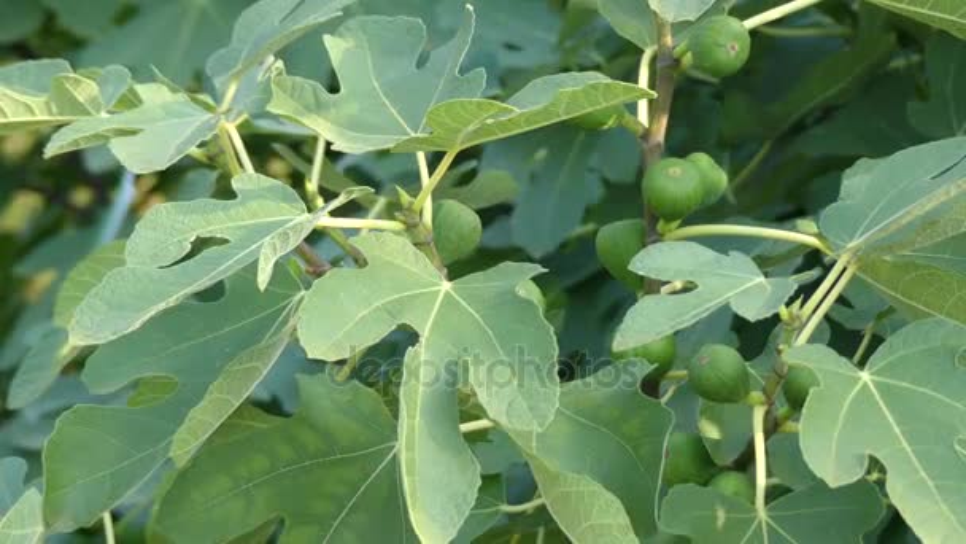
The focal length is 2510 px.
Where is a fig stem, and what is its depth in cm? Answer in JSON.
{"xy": [747, 233], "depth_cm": 159.8}
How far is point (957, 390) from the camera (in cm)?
149.7
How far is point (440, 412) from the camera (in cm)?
148.6
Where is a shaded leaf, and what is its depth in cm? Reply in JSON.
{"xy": [191, 272], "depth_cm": 150.0}
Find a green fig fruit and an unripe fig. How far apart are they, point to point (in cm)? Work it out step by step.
Green fig fruit: at (455, 229), depth ≈ 164.9 cm
Unripe fig: at (622, 250), depth ≈ 168.0 cm
Difference in the image plane ≈ 11.2 cm
Depth difference = 168.0 - 164.9 = 3.1 cm
Distance = √(difference in the image plane² + depth difference²) = √(11.2² + 3.1²) = 11.6 cm
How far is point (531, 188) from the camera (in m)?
2.20
